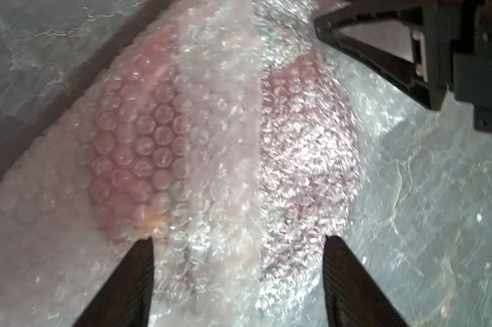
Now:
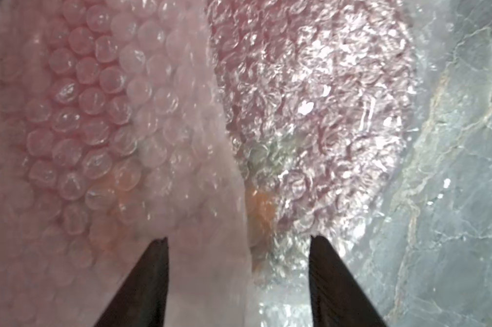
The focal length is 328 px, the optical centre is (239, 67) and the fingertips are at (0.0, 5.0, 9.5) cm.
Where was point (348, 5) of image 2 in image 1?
[327, 132]
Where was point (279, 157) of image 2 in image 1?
[273, 221]
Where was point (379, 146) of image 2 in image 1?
[334, 225]
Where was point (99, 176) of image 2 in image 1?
[160, 213]
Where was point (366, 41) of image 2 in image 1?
[334, 156]
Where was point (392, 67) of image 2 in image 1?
[347, 175]
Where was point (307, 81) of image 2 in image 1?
[296, 174]
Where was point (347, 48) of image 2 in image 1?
[322, 157]
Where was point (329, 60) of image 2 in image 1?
[311, 162]
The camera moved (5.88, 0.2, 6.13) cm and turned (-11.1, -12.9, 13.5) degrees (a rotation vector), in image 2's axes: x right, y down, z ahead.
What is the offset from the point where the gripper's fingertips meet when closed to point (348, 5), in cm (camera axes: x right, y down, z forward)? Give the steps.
In image 1: (327, 132)
Lens distortion: small
Without the rotation = (327, 132) rotated by (11.1, 12.9, -13.5) degrees = (417, 38)
Disparity in x = 417 - 348 = 69 px
Pixels from centre = 417 - 239 = 178 px
Depth = (focal length * move right - pixels from centre * move ahead) / disparity = (328 * 5.88 - 178 * 6.13) / 69 = (1928.64 - 1091.14) / 69 = 837.5 / 69 = 12.1 cm
Right of the camera = (x - centre x) * depth / focal length = (348 - 239) * 12.1 / 328 = 4.0 cm
Down from the camera = (y - centre y) * depth / focal length = (5 - 67) * 12.1 / 328 = -2.3 cm
From the fingertips = (right, down, depth) - fingertips = (4.0, -2.3, 12.1) - (0.0, 5.0, 9.5) = (4.0, -7.3, 2.6) cm
Between the fingers? no
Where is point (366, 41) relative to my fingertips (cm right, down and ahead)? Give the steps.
In image 1: (334, 156)
Lens distortion: small
Without the rotation = (334, 156) rotated by (11.1, 12.9, -13.5) degrees = (429, 61)
Disparity in x = 429 - 366 = 63 px
Pixels from centre = 429 - 239 = 190 px
Depth = (focal length * move right - pixels from centre * move ahead) / disparity = (328 * 5.88 - 190 * 6.13) / 63 = (1928.64 - 1164.7) / 63 = 763.94 / 63 = 12.1 cm
Right of the camera = (x - centre x) * depth / focal length = (366 - 239) * 12.1 / 328 = 4.7 cm
Down from the camera = (y - centre y) * depth / focal length = (41 - 67) * 12.1 / 328 = -1.0 cm
From the fingertips = (right, down, depth) - fingertips = (4.7, -1.0, 12.1) - (0.0, 5.0, 9.5) = (4.7, -6.0, 2.6) cm
Between the fingers? no
